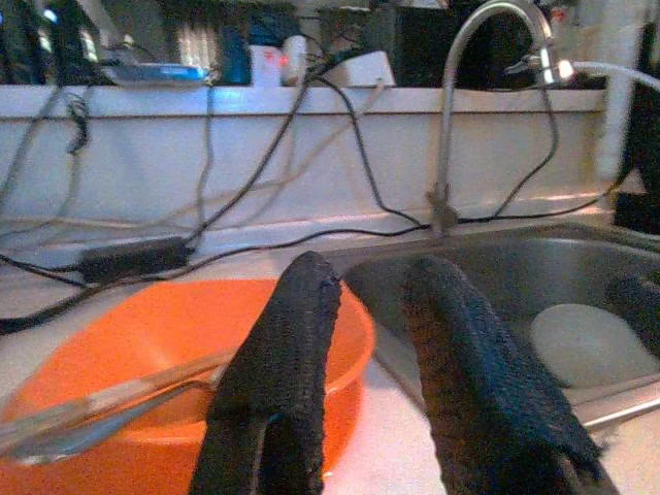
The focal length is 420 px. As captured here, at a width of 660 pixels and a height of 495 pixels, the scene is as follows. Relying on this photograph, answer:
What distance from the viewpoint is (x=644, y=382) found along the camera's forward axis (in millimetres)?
291

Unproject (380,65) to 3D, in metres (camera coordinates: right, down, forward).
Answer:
(0.064, -0.255, 0.589)

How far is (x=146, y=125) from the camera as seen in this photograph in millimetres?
548

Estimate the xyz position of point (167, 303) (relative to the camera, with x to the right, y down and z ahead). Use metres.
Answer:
(-0.126, 0.043, 0.317)

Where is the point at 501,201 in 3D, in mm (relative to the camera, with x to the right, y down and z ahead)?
(312, -84, 782)

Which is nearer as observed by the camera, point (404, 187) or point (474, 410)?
point (474, 410)

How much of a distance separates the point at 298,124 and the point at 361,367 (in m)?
0.47

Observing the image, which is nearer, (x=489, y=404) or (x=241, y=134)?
(x=489, y=404)

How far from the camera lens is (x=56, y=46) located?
0.52 meters

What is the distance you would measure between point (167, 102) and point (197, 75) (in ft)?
0.20

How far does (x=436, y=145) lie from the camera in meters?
0.69

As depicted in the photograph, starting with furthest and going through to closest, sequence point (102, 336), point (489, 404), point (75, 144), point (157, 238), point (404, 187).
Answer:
1. point (404, 187)
2. point (157, 238)
3. point (75, 144)
4. point (102, 336)
5. point (489, 404)

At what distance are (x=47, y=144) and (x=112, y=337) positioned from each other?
0.37m

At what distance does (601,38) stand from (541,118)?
5.64 inches

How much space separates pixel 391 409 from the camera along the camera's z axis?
0.28 m

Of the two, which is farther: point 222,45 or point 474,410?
point 222,45

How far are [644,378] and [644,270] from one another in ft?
1.29

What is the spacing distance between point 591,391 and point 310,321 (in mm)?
293

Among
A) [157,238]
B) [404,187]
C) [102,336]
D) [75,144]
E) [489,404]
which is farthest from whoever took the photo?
[404,187]

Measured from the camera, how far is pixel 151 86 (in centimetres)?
51.5

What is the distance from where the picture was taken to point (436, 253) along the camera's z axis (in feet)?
2.09

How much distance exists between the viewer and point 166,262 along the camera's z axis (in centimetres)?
54.4

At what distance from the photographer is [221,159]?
0.58 m
